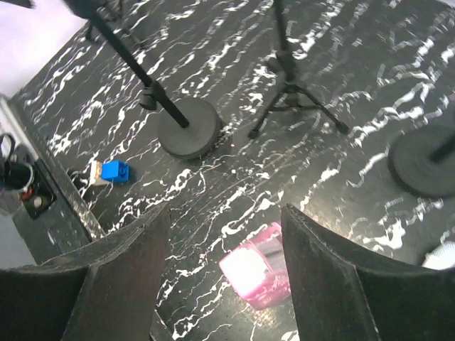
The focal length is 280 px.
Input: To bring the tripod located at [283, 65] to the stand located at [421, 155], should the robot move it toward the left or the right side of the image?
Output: right
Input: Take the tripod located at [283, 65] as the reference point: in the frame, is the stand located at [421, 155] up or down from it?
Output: down
